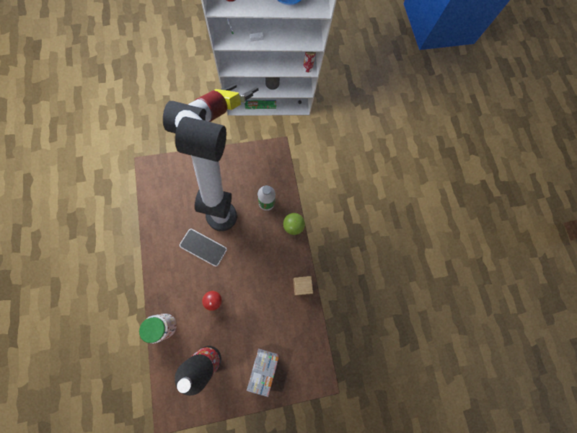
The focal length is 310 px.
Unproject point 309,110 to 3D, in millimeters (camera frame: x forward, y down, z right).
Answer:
(2001, -690, 134)

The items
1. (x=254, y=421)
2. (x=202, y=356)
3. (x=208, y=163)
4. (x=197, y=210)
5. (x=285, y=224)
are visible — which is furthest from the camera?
(x=254, y=421)

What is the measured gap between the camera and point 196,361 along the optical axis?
819mm

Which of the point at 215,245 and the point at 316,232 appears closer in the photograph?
the point at 215,245

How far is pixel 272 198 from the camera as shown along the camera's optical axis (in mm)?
1077

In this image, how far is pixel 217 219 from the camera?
1072 mm

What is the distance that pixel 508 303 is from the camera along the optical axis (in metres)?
1.788

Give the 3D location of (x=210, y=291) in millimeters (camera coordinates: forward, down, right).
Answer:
(1061, 259, -269)

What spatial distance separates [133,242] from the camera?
173.8 cm

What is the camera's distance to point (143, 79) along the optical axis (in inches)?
78.85

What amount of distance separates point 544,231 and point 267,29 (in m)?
2.020

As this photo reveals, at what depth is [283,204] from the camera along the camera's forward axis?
1194 millimetres

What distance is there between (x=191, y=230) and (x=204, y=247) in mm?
82

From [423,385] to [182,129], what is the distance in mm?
1751

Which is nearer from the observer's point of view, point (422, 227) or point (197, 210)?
point (197, 210)

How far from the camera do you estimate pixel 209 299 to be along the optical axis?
3.380 feet

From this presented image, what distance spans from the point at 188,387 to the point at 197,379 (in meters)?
0.044
